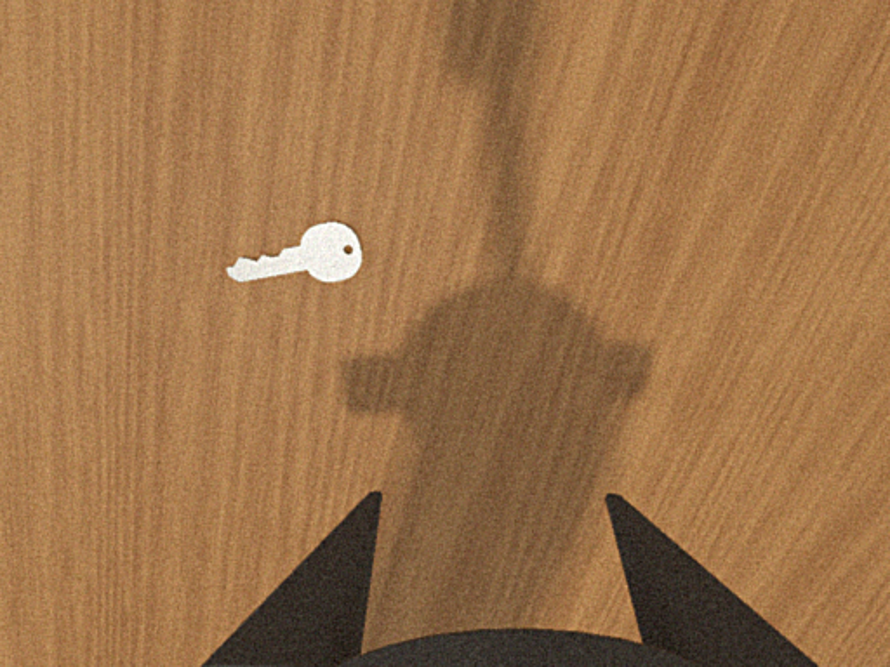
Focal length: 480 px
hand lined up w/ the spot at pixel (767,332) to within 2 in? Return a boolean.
False
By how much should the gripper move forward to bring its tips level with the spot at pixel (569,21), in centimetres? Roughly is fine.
10 cm.
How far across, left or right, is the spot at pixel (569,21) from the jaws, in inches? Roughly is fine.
Right by 1 in.
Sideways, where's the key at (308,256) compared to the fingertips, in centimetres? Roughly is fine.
Left by 7 cm.
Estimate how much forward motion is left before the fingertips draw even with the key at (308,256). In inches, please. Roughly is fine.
3 in.
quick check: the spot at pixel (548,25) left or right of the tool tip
Right.
